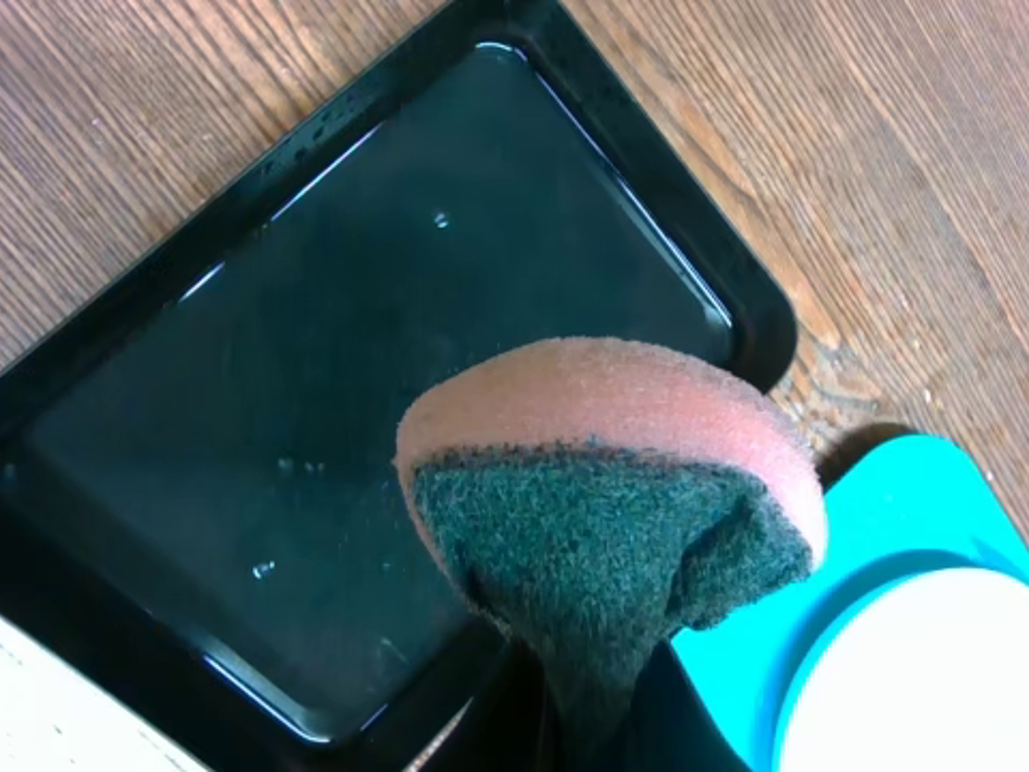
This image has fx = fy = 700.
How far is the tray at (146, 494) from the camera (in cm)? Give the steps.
Real size ~ 27.2 cm
Edges: (79, 670), (683, 169)
Size in pixels = sqrt((683 - 79)**2 + (670 - 169)**2) = 785 px
Distance from the camera = focal length * real size / size in pixels = 700 * 27.2 / 785 = 24.3 cm
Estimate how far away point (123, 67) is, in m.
0.246
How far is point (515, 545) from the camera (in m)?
0.073
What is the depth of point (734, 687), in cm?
33.0
